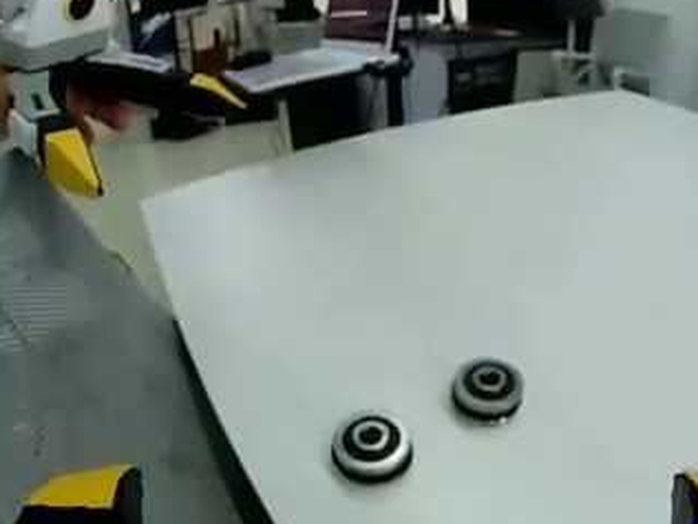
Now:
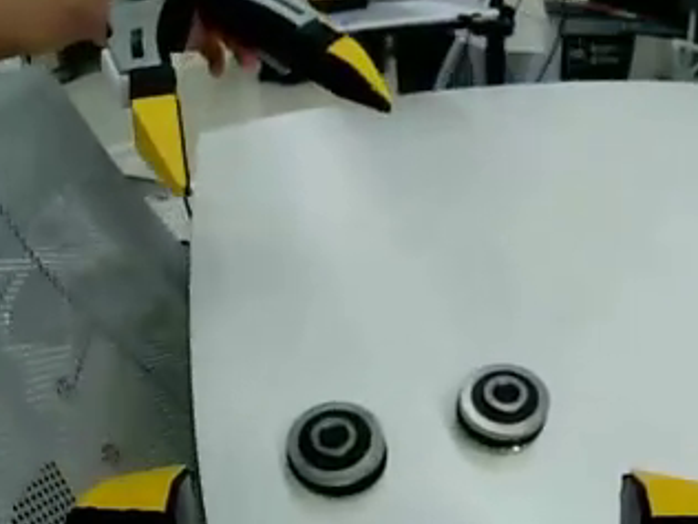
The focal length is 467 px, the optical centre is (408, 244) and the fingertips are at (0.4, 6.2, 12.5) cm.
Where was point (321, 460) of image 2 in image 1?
[365, 456]
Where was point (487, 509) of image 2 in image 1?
[497, 474]
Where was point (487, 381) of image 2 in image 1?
[473, 372]
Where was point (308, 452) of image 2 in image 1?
[353, 451]
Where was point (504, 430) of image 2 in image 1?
[493, 406]
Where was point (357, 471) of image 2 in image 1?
[395, 459]
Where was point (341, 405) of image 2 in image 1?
[369, 412]
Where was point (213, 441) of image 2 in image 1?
[257, 456]
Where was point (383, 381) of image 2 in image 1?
[386, 383]
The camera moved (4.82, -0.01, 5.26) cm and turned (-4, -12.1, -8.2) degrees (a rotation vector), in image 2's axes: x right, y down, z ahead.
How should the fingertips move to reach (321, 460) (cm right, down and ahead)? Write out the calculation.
In image 1: (365, 456)
Lens distortion: significant, but it mostly cancels in the depth
Without the rotation = (365, 456) rotated by (4, 12.1, 8.2) degrees = (437, 416)
Parallax in x = 437 - 321 = 116 px
Pixels from centre = 437 - 408 = 29 px
Depth = (focal length * move right - pixels from centre * move ahead) / parallax = (467 * 4.82 - 29 * 5.26) / 116 = (2250.94 - 152.54) / 116 = 2098.4 / 116 = 18.1 cm
Right of the camera ~ -3.7 cm
Down from the camera ~ 9.2 cm
Offset = (right, down, depth) - fingertips = (-3.7, 9.2, 18.1) - (0.4, 6.2, 12.5) = (-4.1, 3.0, 5.6) cm
If I closed now, would that point be between the fingertips? no
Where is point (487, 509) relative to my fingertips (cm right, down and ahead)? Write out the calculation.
In image 1: (497, 474)
Lens distortion: significant, but it mostly cancels in the depth
Without the rotation = (497, 474) rotated by (4, 12.1, 8.2) degrees = (567, 464)
Parallax in x = 567 - 487 = 80 px
Pixels from centre = 567 - 408 = 159 px
Depth = (focal length * move right - pixels from centre * move ahead) / parallax = (467 * 4.82 - 159 * 5.26) / 80 = (2250.94 - 836.34) / 80 = 1414.6 / 80 = 17.7 cm
Right of the camera ~ 3.4 cm
Down from the camera ~ 11.5 cm
Offset = (right, down, depth) - fingertips = (3.4, 11.5, 17.7) - (0.4, 6.2, 12.5) = (3.0, 5.3, 5.2) cm
If I closed now, would that point be between the fingertips? no
